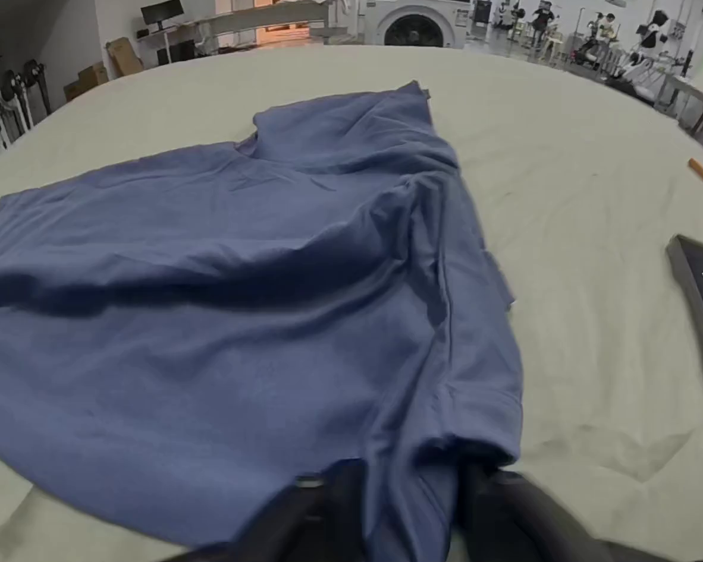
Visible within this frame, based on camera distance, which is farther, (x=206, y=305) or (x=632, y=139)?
(x=632, y=139)

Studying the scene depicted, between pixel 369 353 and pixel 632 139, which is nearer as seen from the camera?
pixel 369 353

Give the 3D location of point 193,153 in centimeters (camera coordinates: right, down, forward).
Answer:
(-15.4, -12.1, 29.2)

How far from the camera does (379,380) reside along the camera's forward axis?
0.179m

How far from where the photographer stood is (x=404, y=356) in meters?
0.182

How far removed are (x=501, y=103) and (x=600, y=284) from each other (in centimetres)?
35.3

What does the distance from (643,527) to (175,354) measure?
275 mm

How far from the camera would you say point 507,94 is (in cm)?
44.8

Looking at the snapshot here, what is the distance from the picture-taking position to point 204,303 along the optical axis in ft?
0.761

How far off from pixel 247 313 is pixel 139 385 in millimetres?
90

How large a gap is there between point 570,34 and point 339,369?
904.6cm

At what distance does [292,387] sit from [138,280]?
159 millimetres

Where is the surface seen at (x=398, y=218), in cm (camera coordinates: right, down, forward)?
(3.1, -4.3, 23.0)

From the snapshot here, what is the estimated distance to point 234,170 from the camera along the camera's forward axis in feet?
1.071

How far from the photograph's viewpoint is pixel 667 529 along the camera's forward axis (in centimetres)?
7.1

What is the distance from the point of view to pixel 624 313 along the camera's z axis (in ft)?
0.504

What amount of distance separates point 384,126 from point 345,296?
0.149m

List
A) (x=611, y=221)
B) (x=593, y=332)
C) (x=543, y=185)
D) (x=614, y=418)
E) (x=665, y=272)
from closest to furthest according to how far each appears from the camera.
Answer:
(x=614, y=418), (x=593, y=332), (x=665, y=272), (x=611, y=221), (x=543, y=185)

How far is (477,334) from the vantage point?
0.170 m

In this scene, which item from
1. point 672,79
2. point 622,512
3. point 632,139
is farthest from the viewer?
point 672,79

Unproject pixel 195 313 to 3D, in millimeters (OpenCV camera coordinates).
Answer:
(-111, 21, 226)

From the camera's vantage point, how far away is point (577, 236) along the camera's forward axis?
202 millimetres

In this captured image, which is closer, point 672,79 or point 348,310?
point 348,310
